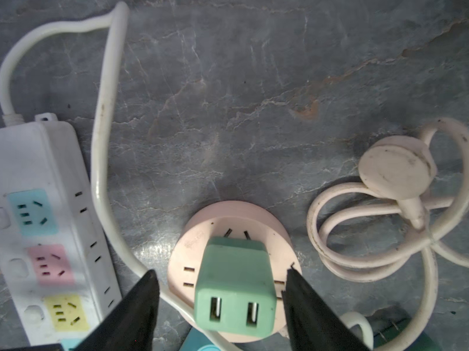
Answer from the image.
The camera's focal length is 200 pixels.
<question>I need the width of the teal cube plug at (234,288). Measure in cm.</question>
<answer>roughly 3.9 centimetres</answer>
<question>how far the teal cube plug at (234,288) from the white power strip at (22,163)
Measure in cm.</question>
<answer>roughly 17.0 centimetres</answer>
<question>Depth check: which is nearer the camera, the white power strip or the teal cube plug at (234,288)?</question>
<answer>the teal cube plug</answer>
